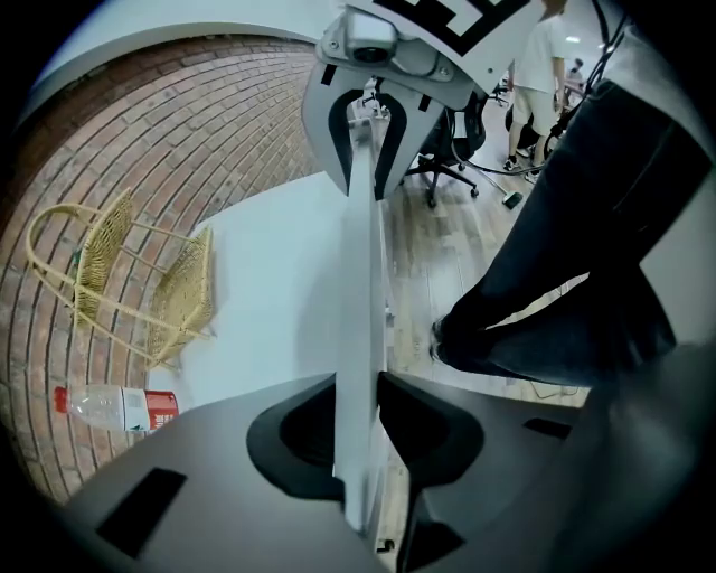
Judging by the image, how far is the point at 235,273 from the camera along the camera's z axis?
257 mm

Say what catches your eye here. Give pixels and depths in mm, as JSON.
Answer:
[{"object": "rail", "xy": [359, 280], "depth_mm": 106}]

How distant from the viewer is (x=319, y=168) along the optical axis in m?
1.298

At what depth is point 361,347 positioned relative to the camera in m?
0.095

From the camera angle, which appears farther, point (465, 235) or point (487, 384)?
point (465, 235)

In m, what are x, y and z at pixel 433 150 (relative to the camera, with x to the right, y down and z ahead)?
(0.449, -0.862, 0.824)

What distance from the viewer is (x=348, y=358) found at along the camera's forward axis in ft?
0.309

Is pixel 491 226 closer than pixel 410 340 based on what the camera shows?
No

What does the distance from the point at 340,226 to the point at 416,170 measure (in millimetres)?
1304

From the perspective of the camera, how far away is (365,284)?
0.105m

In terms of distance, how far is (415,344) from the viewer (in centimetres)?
81.3

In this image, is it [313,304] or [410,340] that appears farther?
[410,340]

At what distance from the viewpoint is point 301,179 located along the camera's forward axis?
0.313 metres

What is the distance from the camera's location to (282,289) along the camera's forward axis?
216 mm

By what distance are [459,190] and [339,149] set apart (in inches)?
56.94

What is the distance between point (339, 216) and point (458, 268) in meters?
0.894

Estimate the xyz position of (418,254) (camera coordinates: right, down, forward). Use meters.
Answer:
(0.357, -0.216, 0.995)

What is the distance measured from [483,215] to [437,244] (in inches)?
17.99
